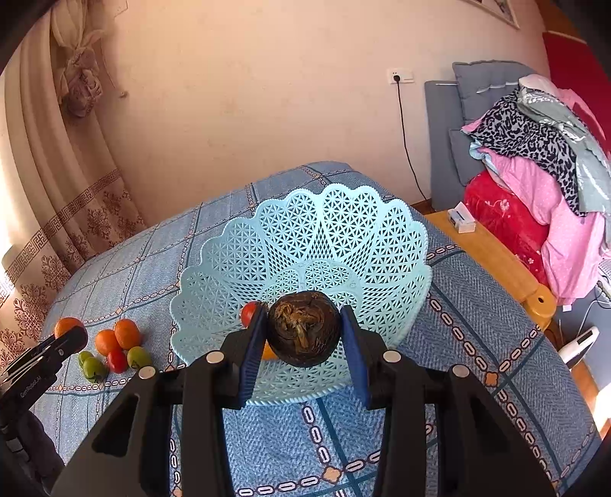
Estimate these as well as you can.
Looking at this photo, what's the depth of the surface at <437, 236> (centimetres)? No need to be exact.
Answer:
The surface at <437, 236> sits about 24 centimetres away.
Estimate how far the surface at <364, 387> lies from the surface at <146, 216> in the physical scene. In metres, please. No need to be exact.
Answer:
I get 1.36 metres.
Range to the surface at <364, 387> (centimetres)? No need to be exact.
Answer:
Roughly 7 centimetres from the viewpoint.
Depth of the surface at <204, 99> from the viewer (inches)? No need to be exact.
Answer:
It's 33 inches away.
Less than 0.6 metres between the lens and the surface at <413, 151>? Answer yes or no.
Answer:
No.
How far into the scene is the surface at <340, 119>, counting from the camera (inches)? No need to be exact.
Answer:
The depth is 42 inches.
